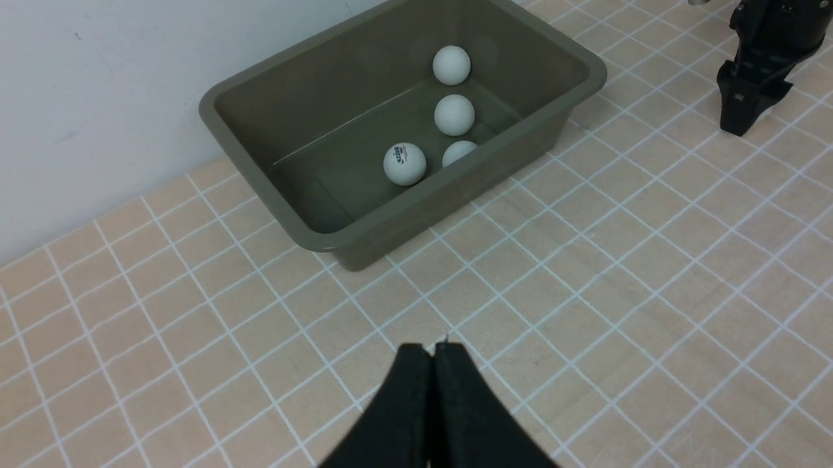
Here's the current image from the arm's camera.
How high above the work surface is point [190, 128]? 4.1 cm
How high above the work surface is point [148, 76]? 11.1 cm
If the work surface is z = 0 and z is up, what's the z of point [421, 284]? 0.0 cm
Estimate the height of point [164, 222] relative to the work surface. 0.0 cm
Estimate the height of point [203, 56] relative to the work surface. 10.7 cm
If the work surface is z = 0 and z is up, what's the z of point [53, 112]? 11.5 cm
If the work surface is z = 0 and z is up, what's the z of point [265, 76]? 9.1 cm
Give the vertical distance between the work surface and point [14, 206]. 4.5 cm
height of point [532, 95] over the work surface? 3.8 cm
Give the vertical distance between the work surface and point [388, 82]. 2.5 cm
